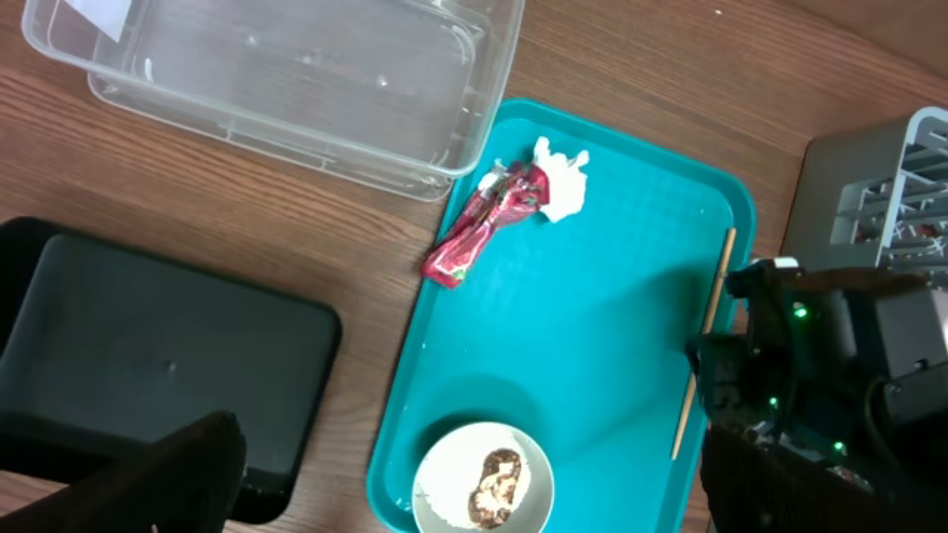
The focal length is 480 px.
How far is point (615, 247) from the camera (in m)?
0.477
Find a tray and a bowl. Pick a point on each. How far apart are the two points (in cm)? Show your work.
Tray: at (544, 348), depth ~ 46.2 cm
Bowl: at (449, 473), depth ~ 42.7 cm
Offset across the image ~ 13.8 cm
Depth offset = 46.2 - 42.7 = 3.5 cm
Distance = sqrt(offset across the image**2 + depth offset**2) = sqrt(13.8**2 + 3.5**2) = 14.2 cm
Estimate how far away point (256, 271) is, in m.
0.426
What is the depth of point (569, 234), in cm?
47.0
